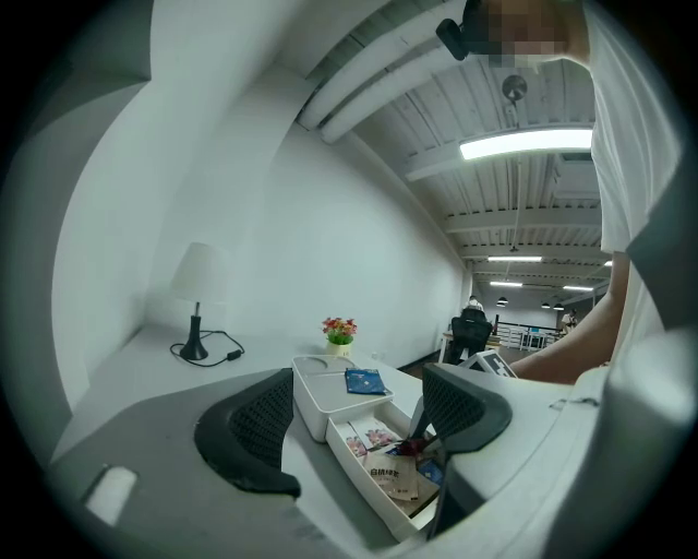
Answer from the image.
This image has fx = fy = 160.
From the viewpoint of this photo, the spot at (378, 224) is 1.71 m away.
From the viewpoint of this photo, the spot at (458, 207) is 2.53 m away.
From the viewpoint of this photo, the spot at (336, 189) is 1.34 m away.
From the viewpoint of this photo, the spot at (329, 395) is 0.32 m away.
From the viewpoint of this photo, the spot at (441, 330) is 3.14 m away.
